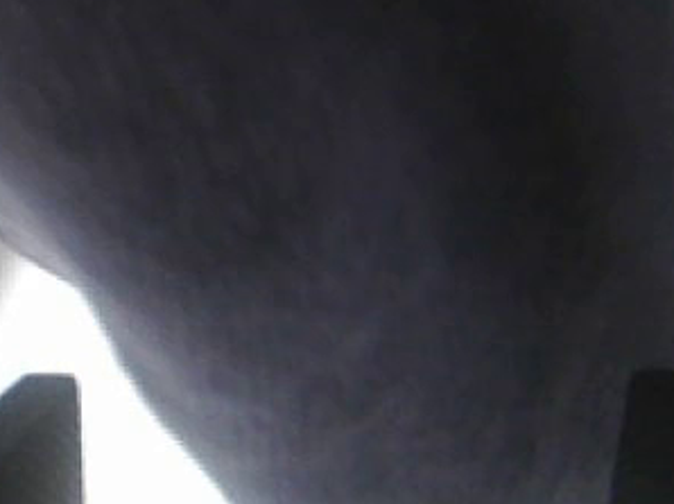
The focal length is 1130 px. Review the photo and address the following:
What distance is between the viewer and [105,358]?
34.8cm

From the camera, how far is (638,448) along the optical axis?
0.11 metres

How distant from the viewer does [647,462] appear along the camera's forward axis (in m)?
0.11

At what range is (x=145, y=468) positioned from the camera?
12.83 inches

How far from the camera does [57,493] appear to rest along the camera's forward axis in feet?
0.36

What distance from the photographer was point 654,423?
10.9 cm

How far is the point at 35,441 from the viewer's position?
0.10m
